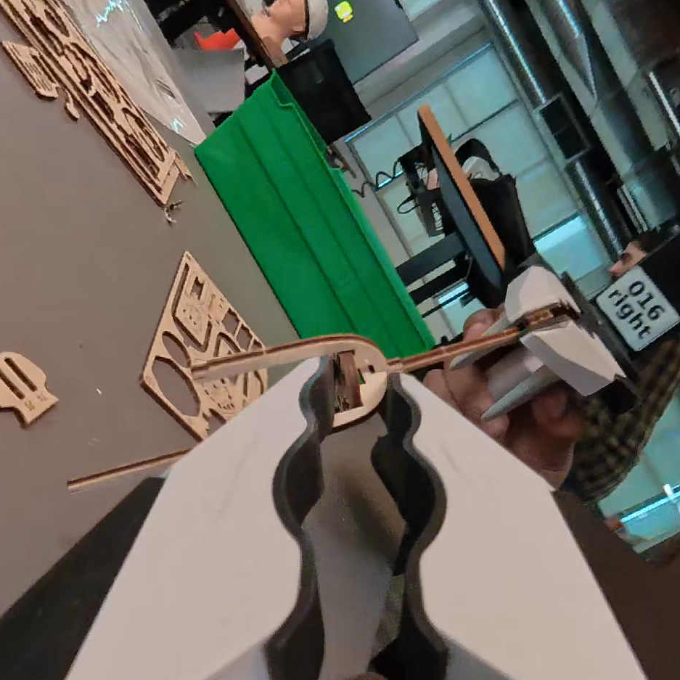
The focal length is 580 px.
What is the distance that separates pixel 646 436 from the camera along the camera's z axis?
1.86 metres

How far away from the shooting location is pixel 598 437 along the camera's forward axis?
1.77 m

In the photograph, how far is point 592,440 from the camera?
69.86 inches

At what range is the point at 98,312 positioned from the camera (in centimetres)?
26.7

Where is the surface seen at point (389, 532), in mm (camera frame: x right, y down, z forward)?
(45, 168, 476)

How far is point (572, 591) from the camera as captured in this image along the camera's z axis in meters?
0.07

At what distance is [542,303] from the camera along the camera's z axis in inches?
8.53

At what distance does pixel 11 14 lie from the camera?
0.36 m

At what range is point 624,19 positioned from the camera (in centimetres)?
441.9

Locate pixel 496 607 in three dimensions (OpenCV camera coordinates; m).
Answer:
(0.020, 0.034, 0.069)

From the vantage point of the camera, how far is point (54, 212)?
28.7 centimetres

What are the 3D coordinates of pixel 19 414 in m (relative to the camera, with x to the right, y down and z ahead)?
(-0.098, 0.026, 0.187)
